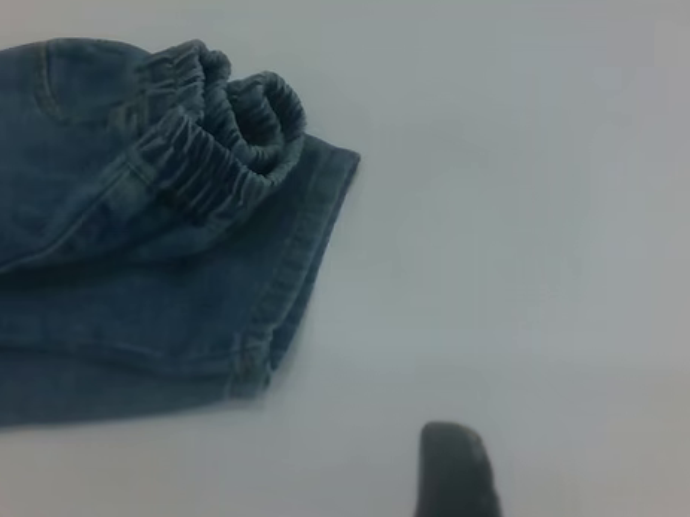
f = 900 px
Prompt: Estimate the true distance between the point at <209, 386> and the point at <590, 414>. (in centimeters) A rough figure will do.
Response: about 21cm

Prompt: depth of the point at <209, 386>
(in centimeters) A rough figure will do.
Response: about 49cm

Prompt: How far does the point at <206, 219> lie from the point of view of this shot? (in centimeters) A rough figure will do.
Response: about 54cm

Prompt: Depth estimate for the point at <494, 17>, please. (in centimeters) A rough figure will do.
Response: about 71cm

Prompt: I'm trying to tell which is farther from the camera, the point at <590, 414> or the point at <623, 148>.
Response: the point at <623, 148>

